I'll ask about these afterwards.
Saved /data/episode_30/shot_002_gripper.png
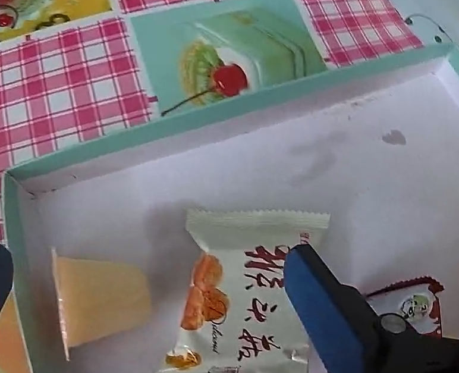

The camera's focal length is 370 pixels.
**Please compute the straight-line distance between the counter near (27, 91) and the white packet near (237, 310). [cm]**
16.5 centimeters

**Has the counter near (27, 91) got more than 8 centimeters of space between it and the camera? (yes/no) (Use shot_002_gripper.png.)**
Yes

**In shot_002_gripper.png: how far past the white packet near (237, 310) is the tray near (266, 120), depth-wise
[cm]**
5.1 centimeters

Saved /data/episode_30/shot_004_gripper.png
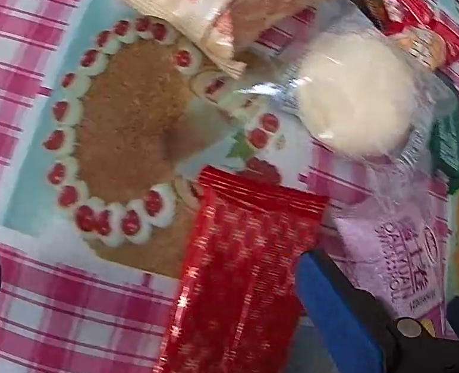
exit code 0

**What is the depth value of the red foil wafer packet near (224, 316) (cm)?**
13.3 centimeters

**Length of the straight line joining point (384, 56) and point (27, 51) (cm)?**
14.8 centimeters

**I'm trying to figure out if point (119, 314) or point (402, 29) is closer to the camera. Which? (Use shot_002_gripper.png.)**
Point (119, 314)

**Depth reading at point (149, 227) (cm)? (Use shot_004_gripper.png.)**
13.8 centimeters

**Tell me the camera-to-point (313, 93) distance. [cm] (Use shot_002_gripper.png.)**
19.4 centimeters

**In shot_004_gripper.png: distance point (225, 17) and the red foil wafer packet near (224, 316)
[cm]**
11.4 centimeters

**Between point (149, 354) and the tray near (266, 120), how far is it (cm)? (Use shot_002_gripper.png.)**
13.1 centimeters

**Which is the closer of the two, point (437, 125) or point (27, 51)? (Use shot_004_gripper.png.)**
Point (27, 51)

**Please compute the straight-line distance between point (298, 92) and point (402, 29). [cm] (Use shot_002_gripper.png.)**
14.8 centimeters

